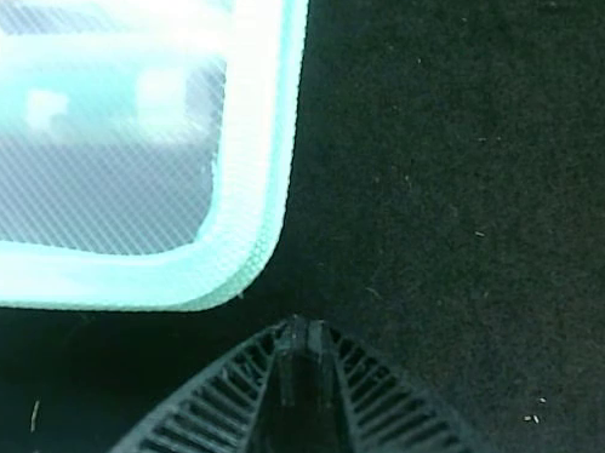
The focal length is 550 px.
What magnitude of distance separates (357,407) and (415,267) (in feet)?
0.19

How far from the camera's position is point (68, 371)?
0.530ft

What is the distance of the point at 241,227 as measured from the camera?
5.00 inches

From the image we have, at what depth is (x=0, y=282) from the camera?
0.436ft

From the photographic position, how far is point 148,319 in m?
0.16

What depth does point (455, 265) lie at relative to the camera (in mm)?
147

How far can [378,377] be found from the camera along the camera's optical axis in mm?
111

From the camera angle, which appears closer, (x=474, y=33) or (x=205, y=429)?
(x=205, y=429)

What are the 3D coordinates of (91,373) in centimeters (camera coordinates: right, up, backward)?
(-6.0, -4.2, -16.0)

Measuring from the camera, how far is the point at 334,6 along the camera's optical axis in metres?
0.17

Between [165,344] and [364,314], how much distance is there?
5.7 centimetres

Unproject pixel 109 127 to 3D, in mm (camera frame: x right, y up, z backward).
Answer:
(-56, 29, -164)

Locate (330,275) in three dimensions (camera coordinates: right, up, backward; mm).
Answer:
(8, -14, -153)

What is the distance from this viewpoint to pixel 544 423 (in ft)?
0.45

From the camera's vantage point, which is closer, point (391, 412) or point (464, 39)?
point (391, 412)

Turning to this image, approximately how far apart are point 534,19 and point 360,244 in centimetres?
8.1

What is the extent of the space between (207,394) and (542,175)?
0.342 ft

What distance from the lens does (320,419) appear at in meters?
0.14

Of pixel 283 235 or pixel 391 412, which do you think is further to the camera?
pixel 283 235

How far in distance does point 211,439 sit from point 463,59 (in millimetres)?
122
